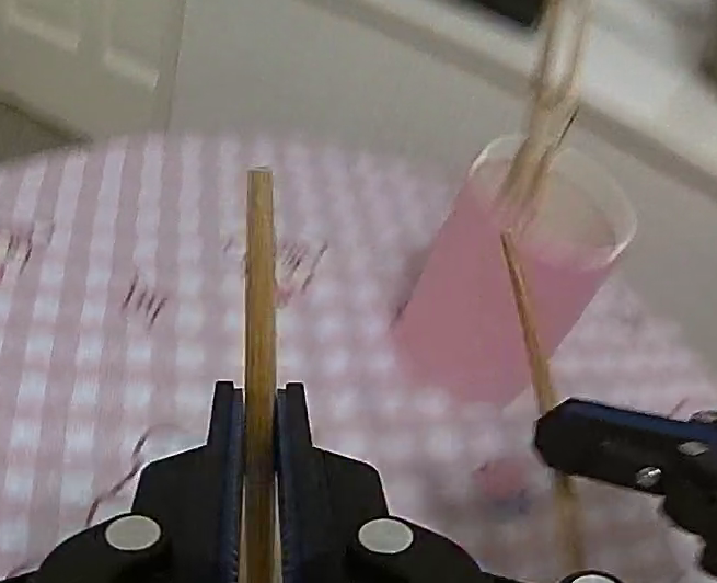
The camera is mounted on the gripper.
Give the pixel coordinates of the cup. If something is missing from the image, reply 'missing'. <499, 298>
